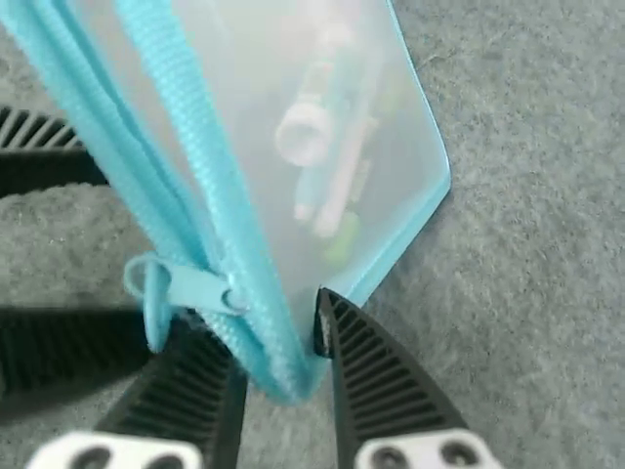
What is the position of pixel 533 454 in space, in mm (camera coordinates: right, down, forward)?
(113, 117, 235)

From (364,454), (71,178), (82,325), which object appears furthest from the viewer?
(71,178)

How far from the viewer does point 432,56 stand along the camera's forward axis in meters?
0.279

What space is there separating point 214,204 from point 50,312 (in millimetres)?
47

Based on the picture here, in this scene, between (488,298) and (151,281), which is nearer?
(151,281)

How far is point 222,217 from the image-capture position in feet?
0.287

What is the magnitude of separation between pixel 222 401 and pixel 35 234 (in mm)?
176

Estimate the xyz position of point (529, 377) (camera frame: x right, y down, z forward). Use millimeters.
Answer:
(115, 79, 244)

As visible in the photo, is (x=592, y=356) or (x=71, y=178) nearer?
(x=71, y=178)

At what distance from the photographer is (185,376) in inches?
3.61

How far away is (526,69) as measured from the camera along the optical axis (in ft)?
0.953

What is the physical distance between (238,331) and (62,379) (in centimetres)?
3.9

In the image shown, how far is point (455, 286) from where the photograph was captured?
24.8cm

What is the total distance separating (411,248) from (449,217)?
31 mm

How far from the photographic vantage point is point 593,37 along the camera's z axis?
30.7cm

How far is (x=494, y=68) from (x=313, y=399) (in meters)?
0.231

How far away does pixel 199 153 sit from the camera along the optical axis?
83mm

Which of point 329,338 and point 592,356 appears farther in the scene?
point 592,356

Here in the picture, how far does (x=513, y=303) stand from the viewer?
25.2 cm

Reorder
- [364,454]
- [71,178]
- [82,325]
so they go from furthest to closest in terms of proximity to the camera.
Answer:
[71,178]
[82,325]
[364,454]

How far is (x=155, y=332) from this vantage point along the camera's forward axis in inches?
3.92

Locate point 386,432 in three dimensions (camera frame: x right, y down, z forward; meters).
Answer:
(0.012, 0.037, 0.082)

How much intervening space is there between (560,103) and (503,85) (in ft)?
0.133
